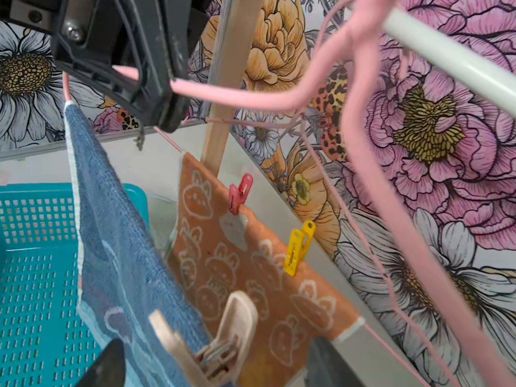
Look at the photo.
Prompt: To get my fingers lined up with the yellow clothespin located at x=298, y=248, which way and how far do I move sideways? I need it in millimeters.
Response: Right 76 mm.

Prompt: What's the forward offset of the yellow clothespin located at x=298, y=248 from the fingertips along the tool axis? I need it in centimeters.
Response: 18.0 cm.

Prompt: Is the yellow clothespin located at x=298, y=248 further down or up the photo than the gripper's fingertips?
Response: Up.

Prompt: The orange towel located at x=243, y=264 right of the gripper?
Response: Yes.

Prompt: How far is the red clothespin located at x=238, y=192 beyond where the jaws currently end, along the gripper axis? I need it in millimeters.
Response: 228 mm.

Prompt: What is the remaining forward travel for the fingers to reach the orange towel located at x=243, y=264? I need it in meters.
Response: 0.246 m.

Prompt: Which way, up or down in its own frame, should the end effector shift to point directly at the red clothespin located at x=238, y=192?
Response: Down.

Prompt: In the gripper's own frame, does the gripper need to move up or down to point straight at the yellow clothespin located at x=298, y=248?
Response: Down.

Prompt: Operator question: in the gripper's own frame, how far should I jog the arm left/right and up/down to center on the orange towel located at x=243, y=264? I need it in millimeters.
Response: Right 30 mm and down 193 mm.

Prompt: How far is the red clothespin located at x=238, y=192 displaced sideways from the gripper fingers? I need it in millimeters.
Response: Right 20 mm.

